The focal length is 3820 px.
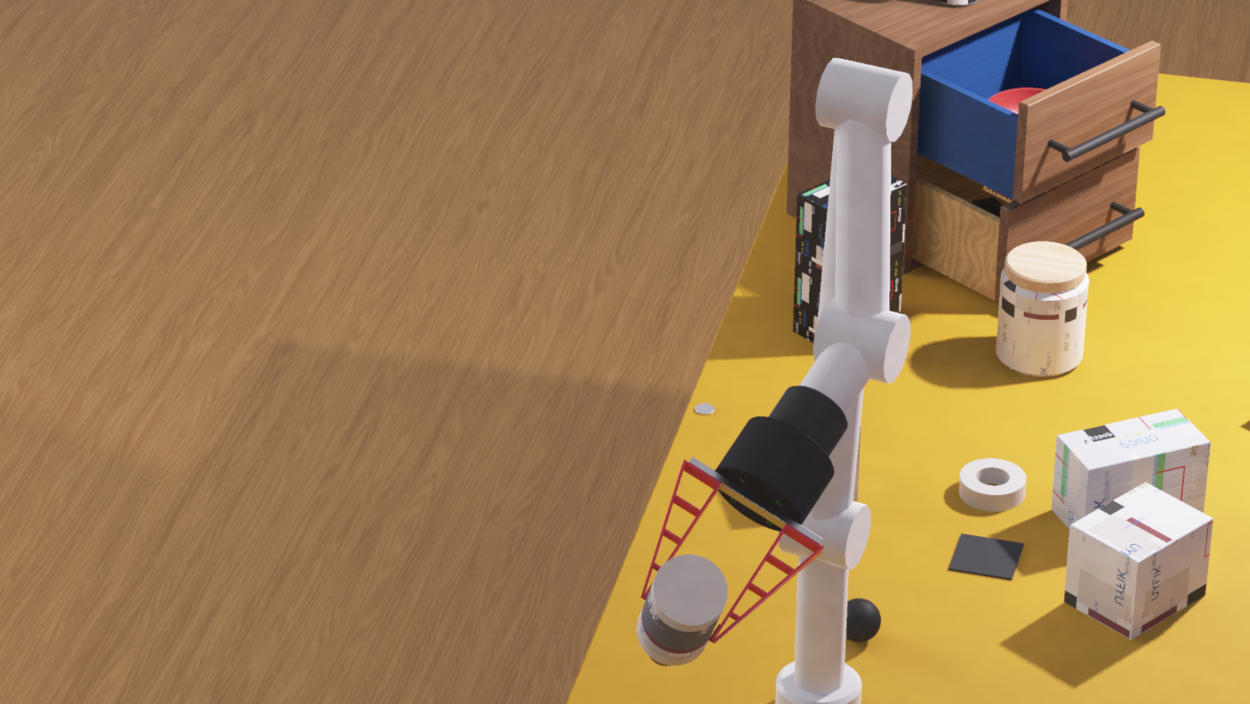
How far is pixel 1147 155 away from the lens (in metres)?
4.216

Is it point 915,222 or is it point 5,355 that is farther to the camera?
point 5,355

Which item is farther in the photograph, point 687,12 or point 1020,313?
point 687,12

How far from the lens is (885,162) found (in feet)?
10.064

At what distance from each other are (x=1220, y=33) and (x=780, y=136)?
2.725 feet

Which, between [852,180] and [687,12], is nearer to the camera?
[852,180]

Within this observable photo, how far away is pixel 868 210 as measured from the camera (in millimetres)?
3059

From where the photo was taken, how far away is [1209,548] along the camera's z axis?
3.472m

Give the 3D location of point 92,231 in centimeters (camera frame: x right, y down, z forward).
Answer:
(-80.8, -18.2, 579.2)

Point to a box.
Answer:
[1137,560]

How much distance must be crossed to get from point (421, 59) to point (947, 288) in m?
2.443

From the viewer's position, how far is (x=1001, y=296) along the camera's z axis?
3.806 meters

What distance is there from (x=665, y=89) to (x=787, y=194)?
212.5 centimetres

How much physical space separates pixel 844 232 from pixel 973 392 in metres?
0.761

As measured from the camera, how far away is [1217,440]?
3722 mm

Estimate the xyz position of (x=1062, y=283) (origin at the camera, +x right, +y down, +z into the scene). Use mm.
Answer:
(431, -67, 3763)

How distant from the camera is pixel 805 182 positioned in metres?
4.058

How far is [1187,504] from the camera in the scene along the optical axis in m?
3.594
